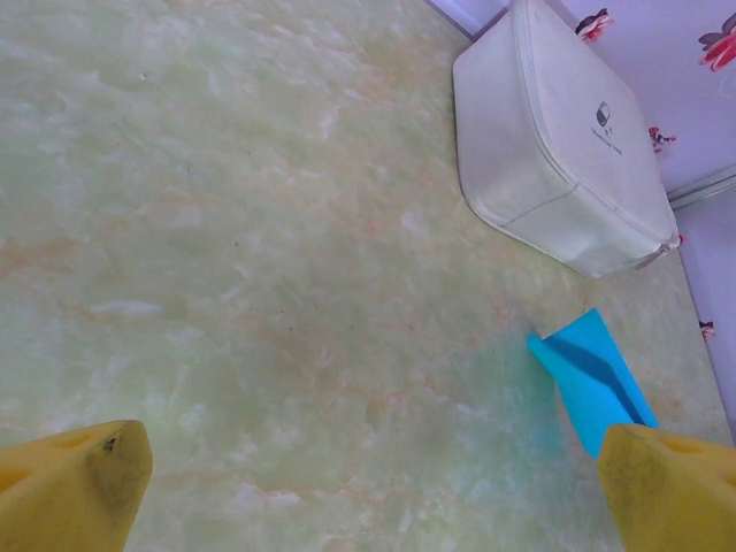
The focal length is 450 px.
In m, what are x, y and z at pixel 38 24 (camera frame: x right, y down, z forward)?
(-0.173, -0.132, 0.236)

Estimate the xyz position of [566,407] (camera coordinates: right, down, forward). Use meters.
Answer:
(0.172, 0.114, 0.390)

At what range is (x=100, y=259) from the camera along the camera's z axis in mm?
217

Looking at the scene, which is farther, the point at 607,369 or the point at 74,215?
the point at 607,369

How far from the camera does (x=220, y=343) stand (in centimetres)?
23.9

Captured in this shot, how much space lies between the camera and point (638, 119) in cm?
54.2

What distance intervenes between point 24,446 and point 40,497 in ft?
0.059

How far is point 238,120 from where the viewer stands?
0.967ft

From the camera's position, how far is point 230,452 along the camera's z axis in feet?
0.734

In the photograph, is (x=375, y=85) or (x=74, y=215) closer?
(x=74, y=215)

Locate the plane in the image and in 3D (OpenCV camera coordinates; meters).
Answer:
(591, 378), at (0.170, 0.078, 0.341)

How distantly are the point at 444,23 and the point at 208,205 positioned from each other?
40.7 cm

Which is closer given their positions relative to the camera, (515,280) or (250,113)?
(250,113)

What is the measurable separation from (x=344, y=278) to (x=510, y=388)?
177 mm

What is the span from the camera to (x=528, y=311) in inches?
16.99

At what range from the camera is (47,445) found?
0.078 meters

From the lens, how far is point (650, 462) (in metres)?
0.078

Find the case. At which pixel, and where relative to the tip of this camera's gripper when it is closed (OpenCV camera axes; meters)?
[558,125], offset (0.163, -0.159, 0.293)

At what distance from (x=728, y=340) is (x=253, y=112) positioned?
82.6 cm
